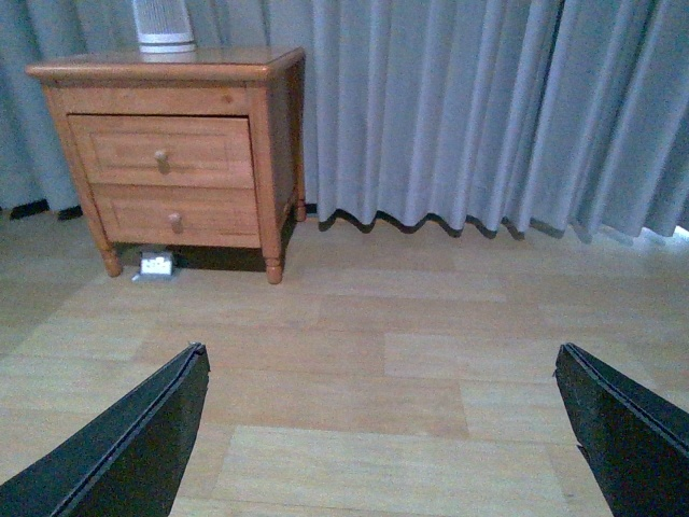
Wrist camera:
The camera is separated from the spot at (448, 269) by 1137 millimeters.
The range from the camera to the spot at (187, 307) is 988 millimeters.
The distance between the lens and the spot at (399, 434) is 703 millimeters.
